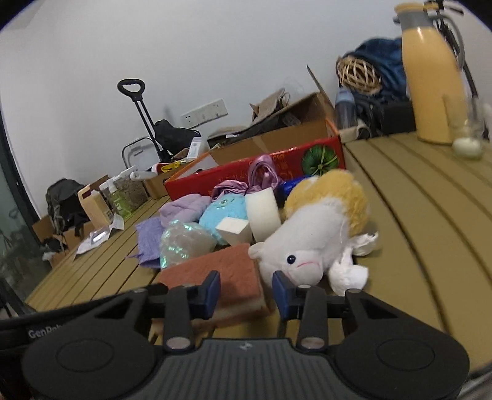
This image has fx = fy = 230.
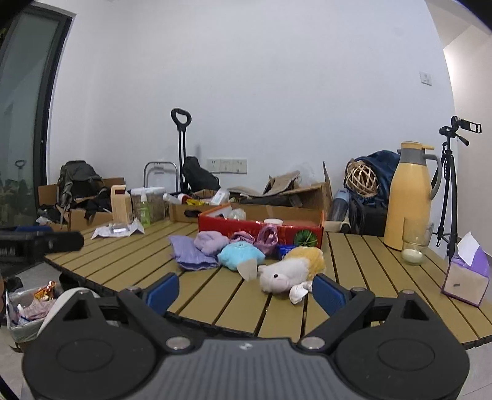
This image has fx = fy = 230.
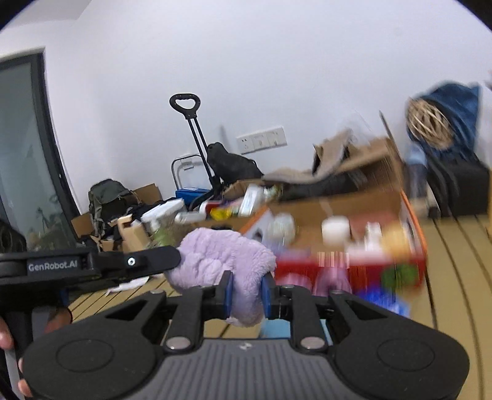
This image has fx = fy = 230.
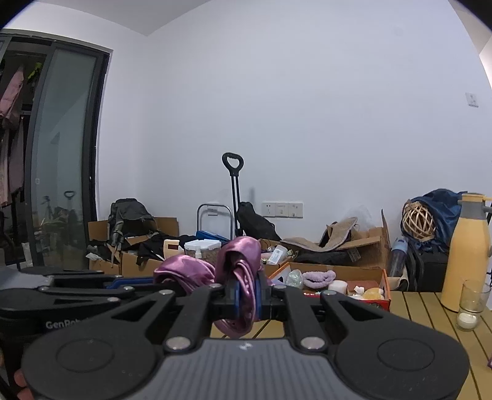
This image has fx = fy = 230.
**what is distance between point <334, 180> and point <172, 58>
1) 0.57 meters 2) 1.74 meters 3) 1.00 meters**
2

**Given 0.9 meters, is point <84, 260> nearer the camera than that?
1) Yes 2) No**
2

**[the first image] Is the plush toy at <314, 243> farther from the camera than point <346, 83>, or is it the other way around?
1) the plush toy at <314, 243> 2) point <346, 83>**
2

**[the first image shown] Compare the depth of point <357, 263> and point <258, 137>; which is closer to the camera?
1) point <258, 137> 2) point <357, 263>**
2

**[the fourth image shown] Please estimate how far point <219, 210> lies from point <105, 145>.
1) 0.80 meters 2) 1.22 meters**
2

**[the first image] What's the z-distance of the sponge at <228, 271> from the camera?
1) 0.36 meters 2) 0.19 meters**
2

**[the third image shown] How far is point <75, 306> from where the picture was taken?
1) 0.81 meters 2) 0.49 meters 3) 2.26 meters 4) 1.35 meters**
2

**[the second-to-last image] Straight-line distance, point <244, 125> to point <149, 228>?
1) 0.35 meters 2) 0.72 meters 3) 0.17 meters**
2

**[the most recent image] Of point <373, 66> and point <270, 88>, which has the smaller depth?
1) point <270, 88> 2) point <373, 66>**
2

